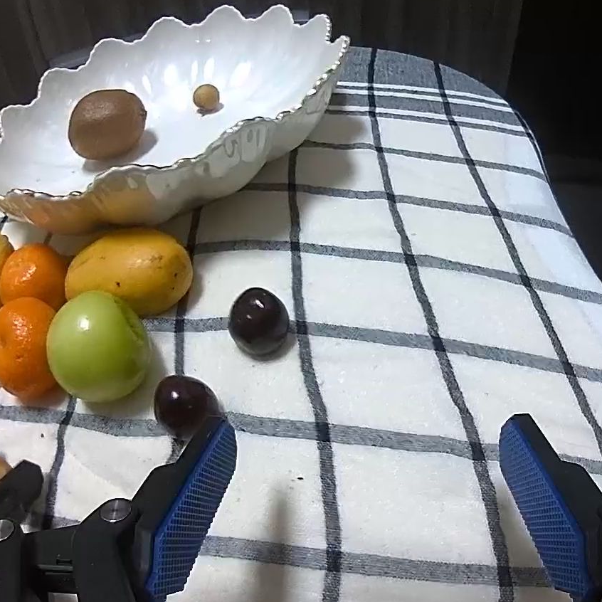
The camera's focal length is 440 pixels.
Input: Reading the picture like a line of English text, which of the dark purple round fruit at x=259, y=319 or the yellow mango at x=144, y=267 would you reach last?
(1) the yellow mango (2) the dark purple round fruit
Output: 2
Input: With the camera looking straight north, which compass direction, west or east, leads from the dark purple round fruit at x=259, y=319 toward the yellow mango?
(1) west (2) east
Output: 1
